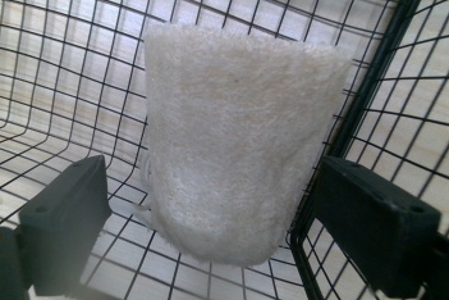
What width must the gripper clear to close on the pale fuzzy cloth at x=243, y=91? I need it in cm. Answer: Approx. 5.4 centimeters.
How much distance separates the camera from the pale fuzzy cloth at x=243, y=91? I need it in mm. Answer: Approx. 72 millimeters.
